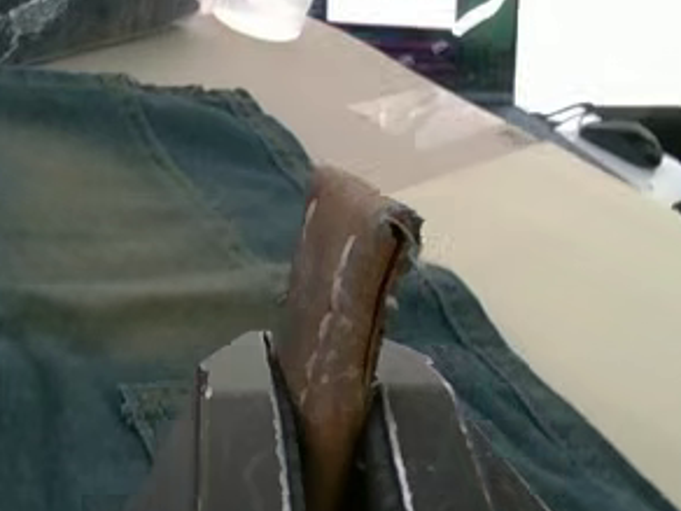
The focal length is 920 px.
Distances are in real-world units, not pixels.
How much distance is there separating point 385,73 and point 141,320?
0.39 metres

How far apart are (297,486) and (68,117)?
0.35 meters

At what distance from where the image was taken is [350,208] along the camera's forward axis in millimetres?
77

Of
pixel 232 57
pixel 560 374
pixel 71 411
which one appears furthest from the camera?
pixel 232 57

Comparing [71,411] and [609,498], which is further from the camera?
[609,498]

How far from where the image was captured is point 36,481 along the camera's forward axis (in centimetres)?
21.5

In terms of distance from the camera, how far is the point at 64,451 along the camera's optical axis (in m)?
0.23

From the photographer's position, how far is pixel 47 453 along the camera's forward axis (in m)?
0.22

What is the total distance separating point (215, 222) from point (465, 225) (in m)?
0.15

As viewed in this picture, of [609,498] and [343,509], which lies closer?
[343,509]

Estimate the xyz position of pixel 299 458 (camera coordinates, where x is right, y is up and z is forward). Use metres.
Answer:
(-0.003, -0.016, 0.073)

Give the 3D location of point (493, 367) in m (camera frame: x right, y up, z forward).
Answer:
(0.055, -0.041, 0.344)

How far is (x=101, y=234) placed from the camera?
0.33 m

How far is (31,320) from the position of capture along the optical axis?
0.870ft

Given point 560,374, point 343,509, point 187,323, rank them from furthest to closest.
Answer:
point 560,374, point 187,323, point 343,509

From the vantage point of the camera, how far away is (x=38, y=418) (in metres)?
0.23

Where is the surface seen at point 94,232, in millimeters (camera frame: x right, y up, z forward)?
(-91, 9, 332)

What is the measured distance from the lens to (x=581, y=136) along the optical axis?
113.0 cm

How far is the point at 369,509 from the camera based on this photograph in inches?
2.66

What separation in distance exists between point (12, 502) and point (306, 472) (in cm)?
15.9

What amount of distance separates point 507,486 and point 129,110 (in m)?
0.37

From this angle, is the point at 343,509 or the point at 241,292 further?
the point at 241,292

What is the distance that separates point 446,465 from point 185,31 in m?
0.54
